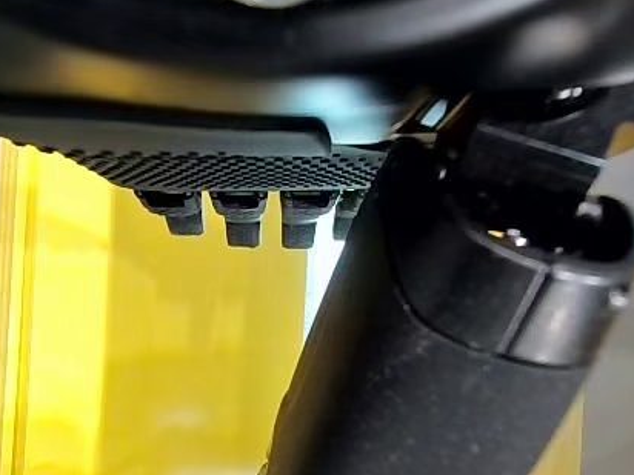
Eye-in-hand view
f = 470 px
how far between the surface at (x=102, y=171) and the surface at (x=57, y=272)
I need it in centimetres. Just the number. 37.3
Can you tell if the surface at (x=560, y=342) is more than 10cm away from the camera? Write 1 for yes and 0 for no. 0
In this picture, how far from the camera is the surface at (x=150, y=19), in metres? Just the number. 0.051
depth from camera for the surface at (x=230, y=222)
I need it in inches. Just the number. 6.7
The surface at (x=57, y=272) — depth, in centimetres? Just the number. 40.4
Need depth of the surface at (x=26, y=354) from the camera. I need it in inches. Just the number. 14.9
